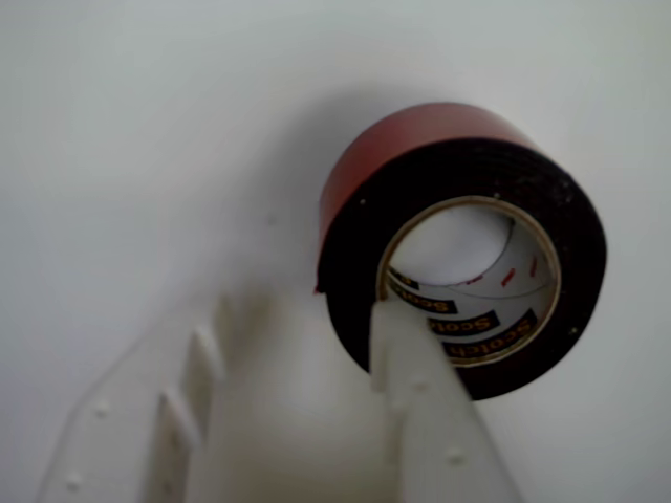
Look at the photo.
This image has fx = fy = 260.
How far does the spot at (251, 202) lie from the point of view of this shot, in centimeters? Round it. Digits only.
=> 13
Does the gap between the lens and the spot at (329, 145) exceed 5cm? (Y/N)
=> Y
